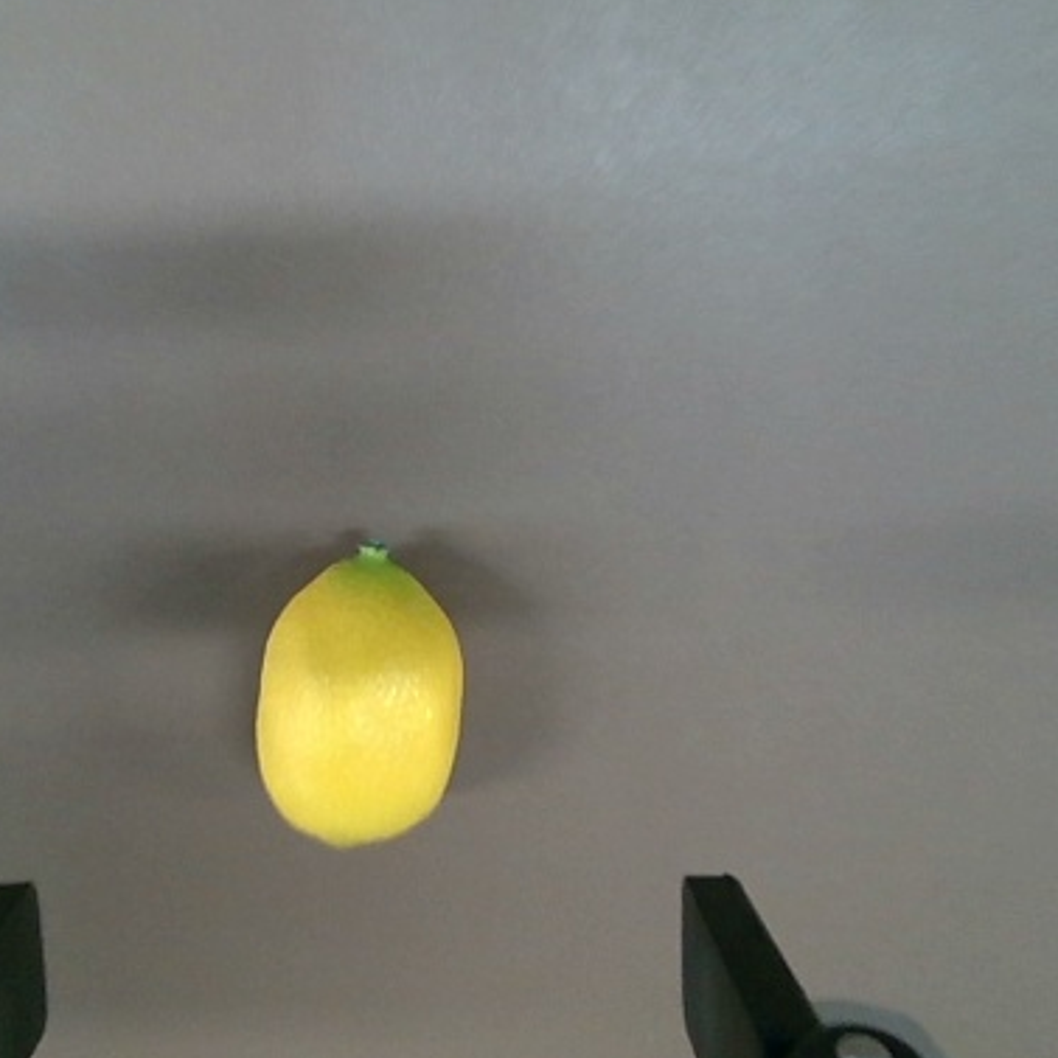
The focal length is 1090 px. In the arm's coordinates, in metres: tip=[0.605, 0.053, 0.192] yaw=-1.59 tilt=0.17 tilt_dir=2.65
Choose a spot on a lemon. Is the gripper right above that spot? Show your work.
Lemon: pixel (357, 717)
Where the gripper would land: (441, 531)
Offset right in the image ≈ -0.019 m
Offset up in the image ≈ -0.032 m
Image right, in the arm's axes = (cos(yaw), sin(yaw)) = (cos(-1.59), sin(-1.59)) = (-0.019, -1.000)
Image up, in the arm's axes = (-sin(yaw), cos(yaw)) = (1.000, -0.019)
Move = offset right × image right + offset up × image up = -0.019 × (-0.019, -1.000) + (-0.032) × (1.000, -0.019) = (-0.032, 0.020) m
Goal = tip + move = (0.605, 0.053) + (-0.032, 0.020) = (0.573, 0.073) m
Length of the move = √((-0.032)² + 0.020²) = 0.038 m
Lined up (within 0.02 m)? 0.038 ≥ 0.02, so no
